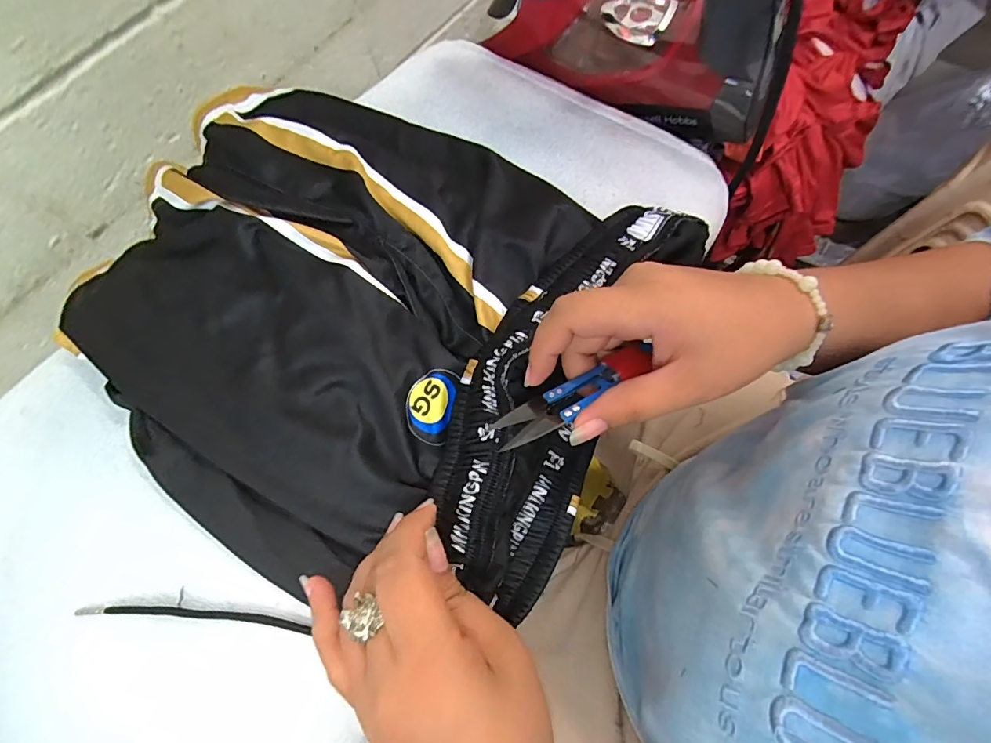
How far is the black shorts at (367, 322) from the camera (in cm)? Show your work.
Opposite edges: (70, 293), (570, 533)
Real size ≈ 37.3 cm
Size in pixels = √((570 − 70)² + (533 − 293)²) = 555 px
Focal length ≈ 450 px
Distance = focal length × real size / size in pixels = 450 × 37.3 / 555 = 30.2 cm
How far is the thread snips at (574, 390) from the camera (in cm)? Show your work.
Opposite edges: (500, 447), (651, 356)
Real size ≈ 9.3 cm
Size in pixels = √((651 − 500)² + (447 − 356)²) = 176 px
Distance = focal length × real size / size in pixels = 450 × 9.3 / 176 = 23.8 cm
